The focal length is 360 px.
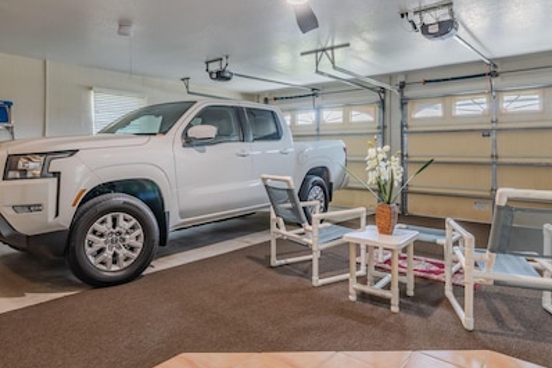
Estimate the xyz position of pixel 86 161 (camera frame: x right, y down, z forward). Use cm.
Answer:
(-166, -20, 295)

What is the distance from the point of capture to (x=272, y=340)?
7.99 ft

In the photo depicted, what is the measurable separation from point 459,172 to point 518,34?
274 cm

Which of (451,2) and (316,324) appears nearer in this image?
(316,324)

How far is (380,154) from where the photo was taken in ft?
9.94

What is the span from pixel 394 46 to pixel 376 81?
1.99 meters

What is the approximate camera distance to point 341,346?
2420 mm

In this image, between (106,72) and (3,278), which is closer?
(3,278)

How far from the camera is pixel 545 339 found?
8.78 feet

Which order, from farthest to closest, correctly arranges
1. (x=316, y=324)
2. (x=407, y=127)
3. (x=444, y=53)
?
(x=407, y=127) > (x=444, y=53) > (x=316, y=324)

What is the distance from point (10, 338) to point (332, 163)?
4.68m

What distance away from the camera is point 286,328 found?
2.60 meters

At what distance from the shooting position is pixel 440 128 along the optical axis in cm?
726

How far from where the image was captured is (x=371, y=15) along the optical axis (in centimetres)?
420

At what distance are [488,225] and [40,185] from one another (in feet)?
22.1

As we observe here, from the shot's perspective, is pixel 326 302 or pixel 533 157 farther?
pixel 533 157

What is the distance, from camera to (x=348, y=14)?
4.13m

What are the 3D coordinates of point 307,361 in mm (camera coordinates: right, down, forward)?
(158, 1007, 2229)

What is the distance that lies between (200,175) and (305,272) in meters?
1.48

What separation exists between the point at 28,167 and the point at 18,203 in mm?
296

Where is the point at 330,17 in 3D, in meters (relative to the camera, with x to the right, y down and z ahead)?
(0.63, -1.98, 4.21)

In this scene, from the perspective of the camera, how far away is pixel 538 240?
2604 mm

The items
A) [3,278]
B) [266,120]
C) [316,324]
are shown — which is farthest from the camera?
[266,120]
